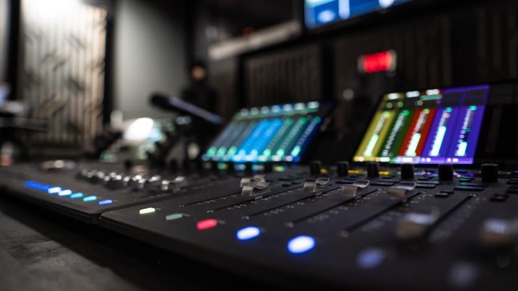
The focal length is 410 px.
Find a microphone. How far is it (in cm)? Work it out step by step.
Pixel: (183, 108)
Endpoints: (150, 97), (223, 121)
Size in the image = √((223 − 150)² + (121 − 97)²) = 77 px
Real size ≈ 18.7 cm
Distance = focal length × real size / size in the image = 410 × 18.7 / 77 = 99.6 cm
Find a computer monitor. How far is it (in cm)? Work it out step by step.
Pixel: (425, 127)
Endpoints: (359, 145), (484, 111)
Size in the image = √((484 − 359)² + (145 − 111)²) = 130 px
Real size ≈ 19.5 cm
Distance = focal length × real size / size in the image = 410 × 19.5 / 130 = 61.5 cm
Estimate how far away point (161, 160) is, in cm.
90.9
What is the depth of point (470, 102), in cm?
60.7
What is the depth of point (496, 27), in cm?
141.2
